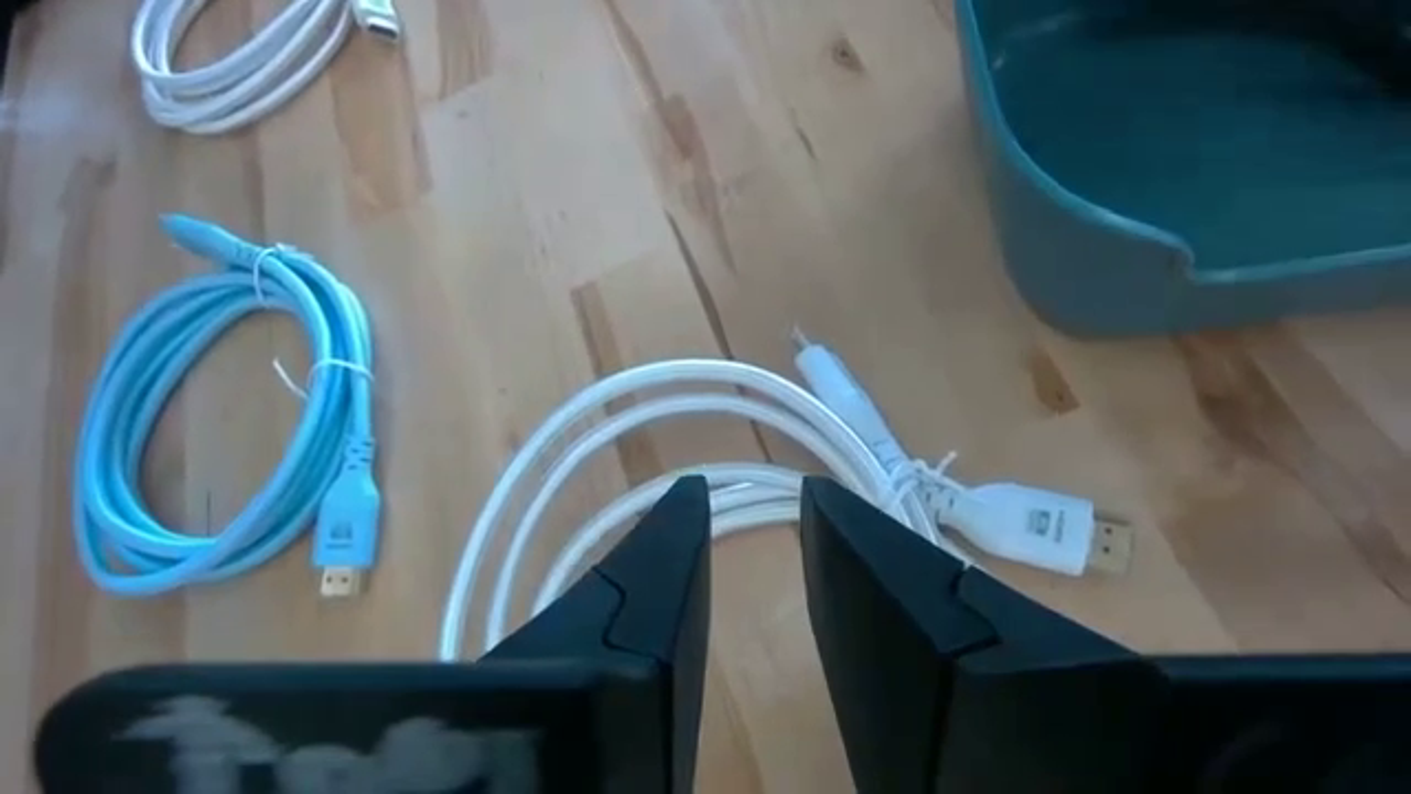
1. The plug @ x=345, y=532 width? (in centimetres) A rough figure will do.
The real width of the plug @ x=345, y=532 is roughly 2 cm.
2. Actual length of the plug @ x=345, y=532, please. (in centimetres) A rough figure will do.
Taking its longest dimension, the plug @ x=345, y=532 measures about 5 cm.
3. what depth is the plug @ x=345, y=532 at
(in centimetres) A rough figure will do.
The depth of the plug @ x=345, y=532 is 24 cm.
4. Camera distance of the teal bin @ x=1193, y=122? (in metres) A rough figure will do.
The distance from the camera to the teal bin @ x=1193, y=122 is 0.22 m.
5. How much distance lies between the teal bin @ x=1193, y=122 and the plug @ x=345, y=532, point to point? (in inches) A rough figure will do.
distance from the teal bin @ x=1193, y=122 to the plug @ x=345, y=532 is roughly 12 in
